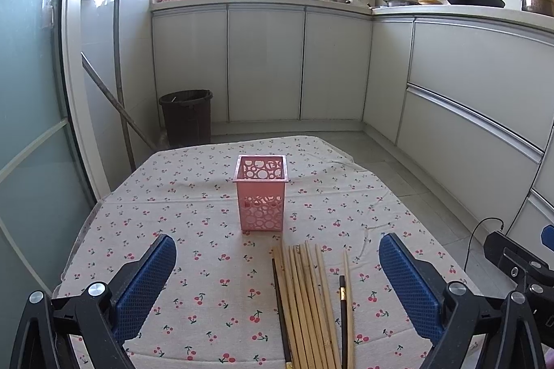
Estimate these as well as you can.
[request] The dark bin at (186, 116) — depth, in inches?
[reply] Around 40.6 inches.
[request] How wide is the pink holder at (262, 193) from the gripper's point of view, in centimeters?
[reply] Probably around 6.9 centimeters.
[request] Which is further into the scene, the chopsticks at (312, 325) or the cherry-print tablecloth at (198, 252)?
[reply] The cherry-print tablecloth is deeper.
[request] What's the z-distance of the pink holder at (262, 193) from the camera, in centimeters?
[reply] The depth is 36.2 centimeters.
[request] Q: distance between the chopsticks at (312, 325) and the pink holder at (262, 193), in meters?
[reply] 0.196 meters
